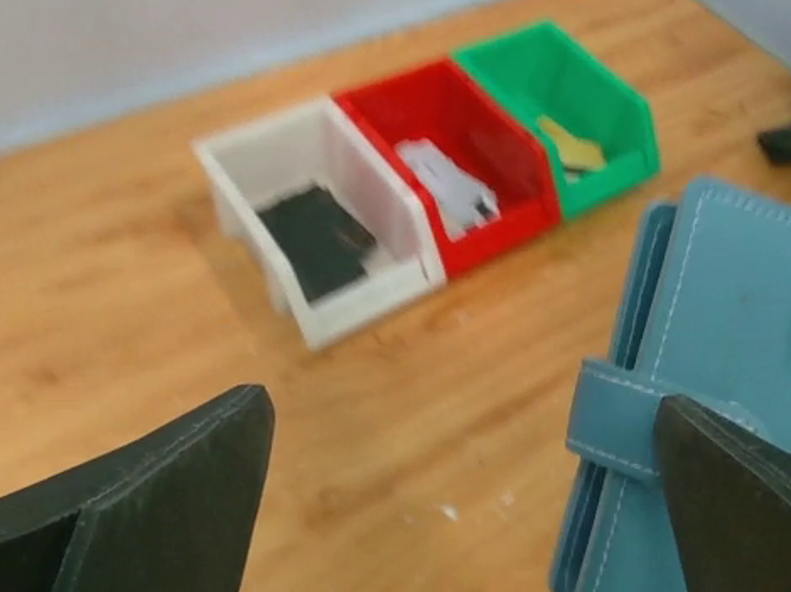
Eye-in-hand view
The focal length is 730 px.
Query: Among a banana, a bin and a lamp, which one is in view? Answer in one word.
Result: Bin
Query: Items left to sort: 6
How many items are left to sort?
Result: There are 6 items left to sort.
Query: How far must the jaws travel forward to reach the level of the holder seen at (x=742, y=356)? Answer in a sentence.
Result: To be level with the holder seen at (x=742, y=356), the gripper must still advance 17 millimetres.
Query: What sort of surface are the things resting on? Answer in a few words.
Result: A wood-grain surface
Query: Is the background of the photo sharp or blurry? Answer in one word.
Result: Blurry
